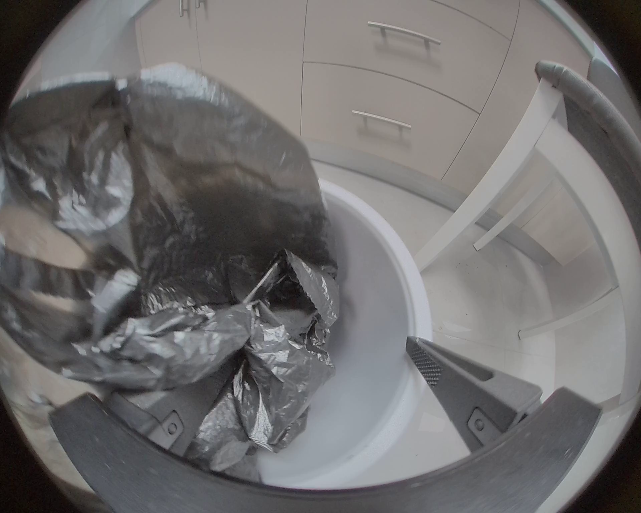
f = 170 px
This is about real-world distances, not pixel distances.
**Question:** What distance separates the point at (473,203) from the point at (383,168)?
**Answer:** About 416 millimeters.

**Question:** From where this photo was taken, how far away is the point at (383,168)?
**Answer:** It's 518 millimeters away.

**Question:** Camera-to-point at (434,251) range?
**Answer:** About 257 millimeters.

